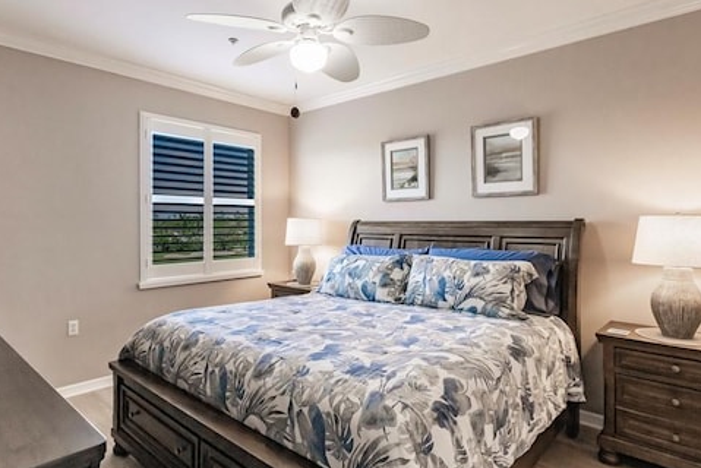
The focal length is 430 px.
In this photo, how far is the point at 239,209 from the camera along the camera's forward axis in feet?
14.7

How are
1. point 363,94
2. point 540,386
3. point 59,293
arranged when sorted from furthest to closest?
point 363,94 > point 59,293 > point 540,386

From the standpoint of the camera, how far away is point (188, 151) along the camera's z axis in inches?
158

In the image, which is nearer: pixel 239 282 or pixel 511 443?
pixel 511 443

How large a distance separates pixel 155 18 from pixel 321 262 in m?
2.73

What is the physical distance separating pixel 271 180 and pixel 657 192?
347cm

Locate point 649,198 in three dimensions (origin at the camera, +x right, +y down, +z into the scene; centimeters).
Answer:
(187, -23, 280)

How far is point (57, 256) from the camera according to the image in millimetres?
3224

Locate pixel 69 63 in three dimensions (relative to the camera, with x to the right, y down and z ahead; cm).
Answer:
(-217, -132, 325)

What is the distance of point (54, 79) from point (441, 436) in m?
3.57

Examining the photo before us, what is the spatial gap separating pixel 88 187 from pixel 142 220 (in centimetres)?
50

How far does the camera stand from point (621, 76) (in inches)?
114

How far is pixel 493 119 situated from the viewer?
3449 millimetres

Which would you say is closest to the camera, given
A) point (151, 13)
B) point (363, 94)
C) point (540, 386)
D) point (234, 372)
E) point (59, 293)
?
point (234, 372)

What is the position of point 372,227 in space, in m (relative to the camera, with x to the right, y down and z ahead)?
(0.20, -0.06, 4.10)

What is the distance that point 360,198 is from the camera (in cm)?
435

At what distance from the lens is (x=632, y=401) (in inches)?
97.6

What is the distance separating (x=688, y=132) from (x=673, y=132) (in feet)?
0.23

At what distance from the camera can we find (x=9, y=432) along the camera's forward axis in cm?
89

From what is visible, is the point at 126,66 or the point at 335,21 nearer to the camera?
the point at 335,21

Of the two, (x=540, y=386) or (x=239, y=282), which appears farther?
(x=239, y=282)

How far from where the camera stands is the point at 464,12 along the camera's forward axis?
2.79 m

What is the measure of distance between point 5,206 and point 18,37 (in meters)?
1.20
